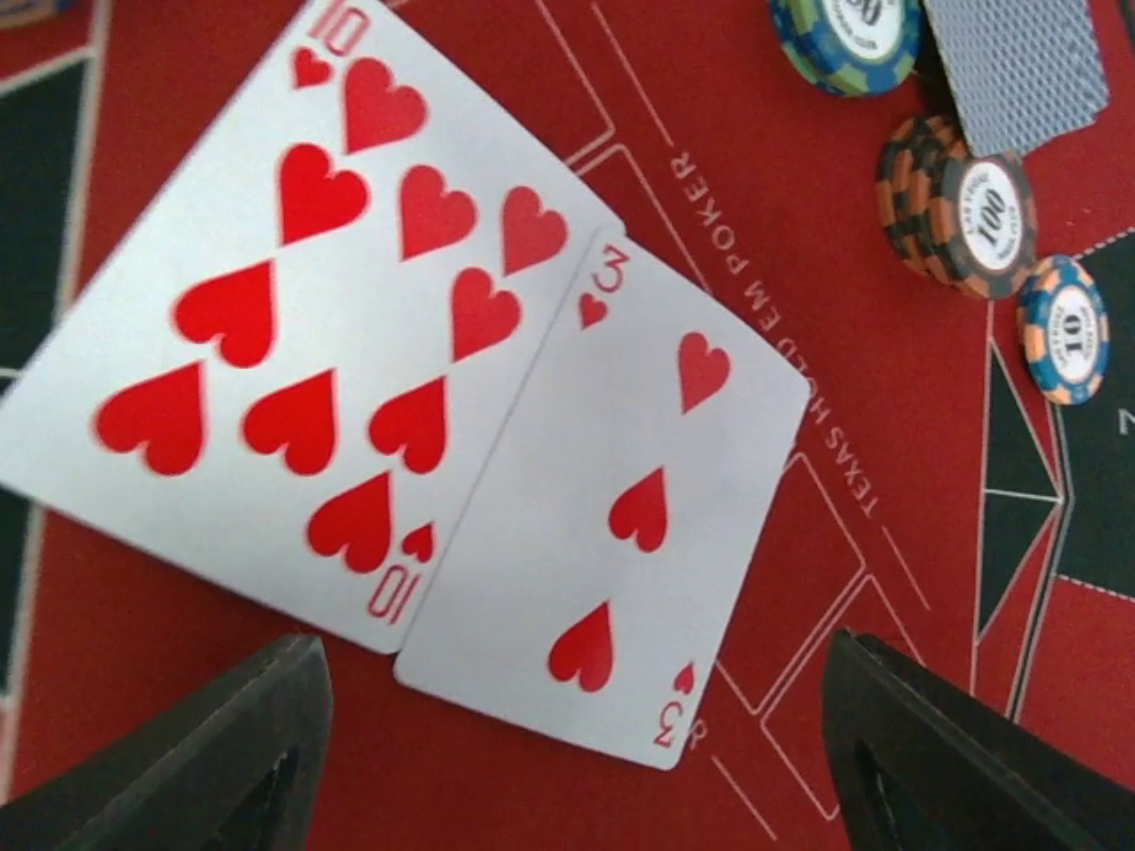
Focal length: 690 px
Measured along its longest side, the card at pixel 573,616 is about 9 cm.
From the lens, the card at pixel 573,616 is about 12 cm away.
